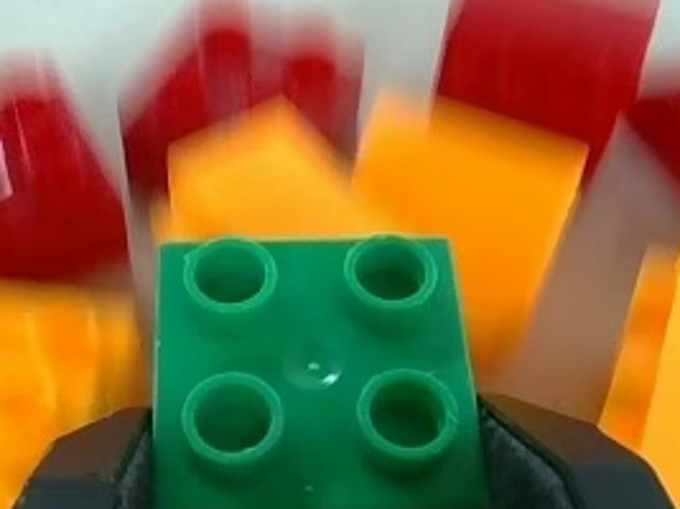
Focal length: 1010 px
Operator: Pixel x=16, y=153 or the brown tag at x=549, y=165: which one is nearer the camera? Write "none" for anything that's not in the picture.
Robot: none
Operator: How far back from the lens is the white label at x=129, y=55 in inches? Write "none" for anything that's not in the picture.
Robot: none
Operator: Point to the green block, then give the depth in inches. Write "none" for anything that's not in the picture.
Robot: x=311, y=418, 3.5in
